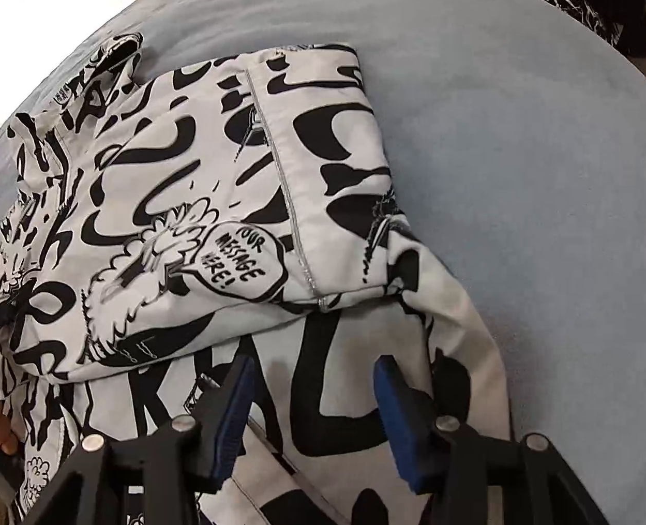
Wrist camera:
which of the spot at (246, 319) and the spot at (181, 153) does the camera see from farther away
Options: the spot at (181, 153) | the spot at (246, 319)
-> the spot at (181, 153)
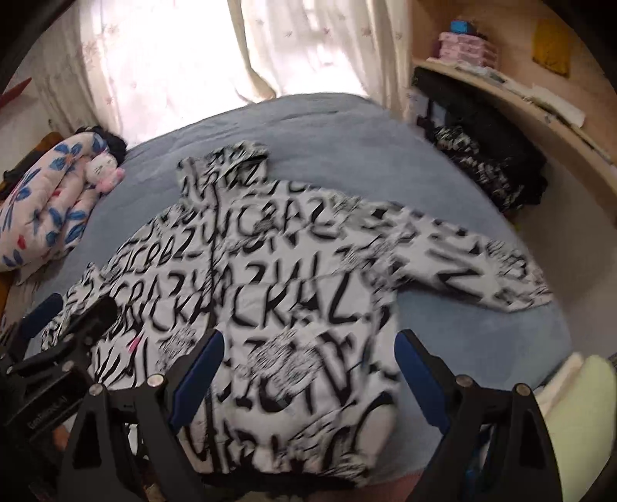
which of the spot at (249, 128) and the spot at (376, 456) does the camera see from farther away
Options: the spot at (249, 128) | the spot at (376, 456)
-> the spot at (249, 128)
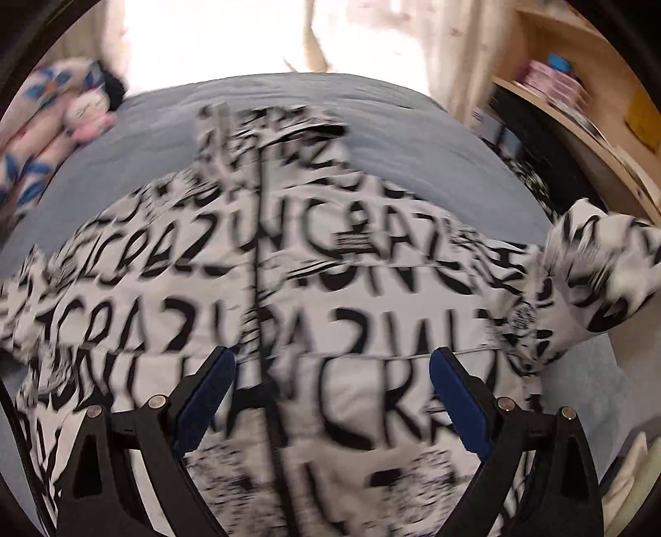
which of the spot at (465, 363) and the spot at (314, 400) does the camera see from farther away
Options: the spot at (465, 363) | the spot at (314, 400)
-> the spot at (465, 363)
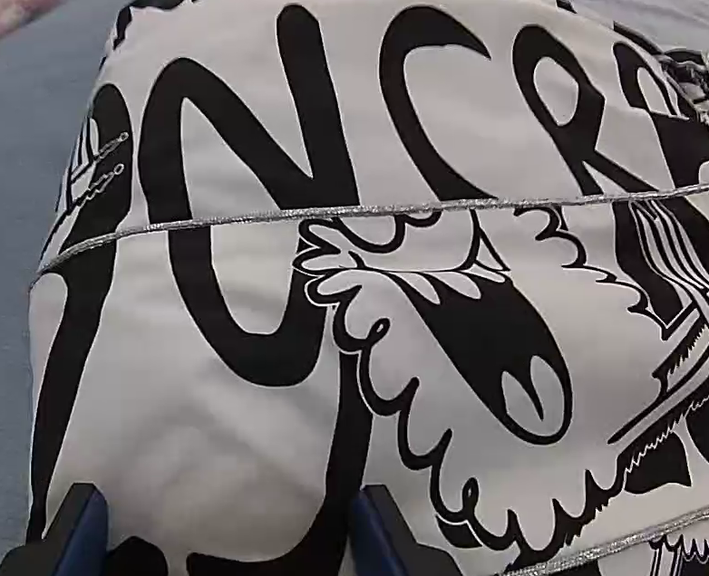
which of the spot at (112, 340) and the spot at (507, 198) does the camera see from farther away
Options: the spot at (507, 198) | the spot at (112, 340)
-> the spot at (507, 198)
